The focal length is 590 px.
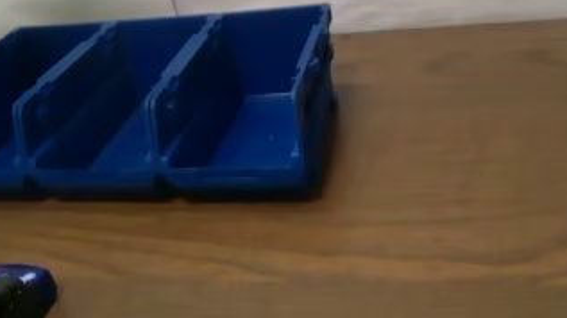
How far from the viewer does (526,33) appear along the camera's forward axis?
0.545 m

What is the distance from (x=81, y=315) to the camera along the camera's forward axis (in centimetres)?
35.0

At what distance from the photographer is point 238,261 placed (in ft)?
1.193

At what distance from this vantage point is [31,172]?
416 millimetres

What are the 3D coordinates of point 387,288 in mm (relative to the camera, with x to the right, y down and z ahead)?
(57, 70, 326)

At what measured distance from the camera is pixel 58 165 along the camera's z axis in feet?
1.435

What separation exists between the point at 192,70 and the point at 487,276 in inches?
9.55

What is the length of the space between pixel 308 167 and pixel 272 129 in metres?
0.096

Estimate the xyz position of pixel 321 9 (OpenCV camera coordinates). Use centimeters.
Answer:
(3.0, -11.9, 45.9)

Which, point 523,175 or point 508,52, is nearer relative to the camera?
point 523,175

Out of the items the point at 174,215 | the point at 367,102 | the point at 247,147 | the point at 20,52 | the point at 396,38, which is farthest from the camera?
the point at 396,38

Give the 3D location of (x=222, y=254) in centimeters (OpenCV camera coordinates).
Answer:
(-3.7, 5.8, 37.0)

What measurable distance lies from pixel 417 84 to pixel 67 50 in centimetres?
31.7

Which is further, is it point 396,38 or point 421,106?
point 396,38

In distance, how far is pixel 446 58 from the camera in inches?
20.91

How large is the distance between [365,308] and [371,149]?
0.483ft

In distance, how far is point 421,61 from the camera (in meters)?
0.532

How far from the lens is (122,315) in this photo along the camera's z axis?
1.131ft

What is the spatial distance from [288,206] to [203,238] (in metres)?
0.059

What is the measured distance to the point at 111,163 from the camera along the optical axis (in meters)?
0.469

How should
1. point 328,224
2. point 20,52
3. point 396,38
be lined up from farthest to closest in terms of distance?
point 396,38 > point 20,52 > point 328,224

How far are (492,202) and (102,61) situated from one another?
1.065 ft

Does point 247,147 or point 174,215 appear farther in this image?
point 247,147
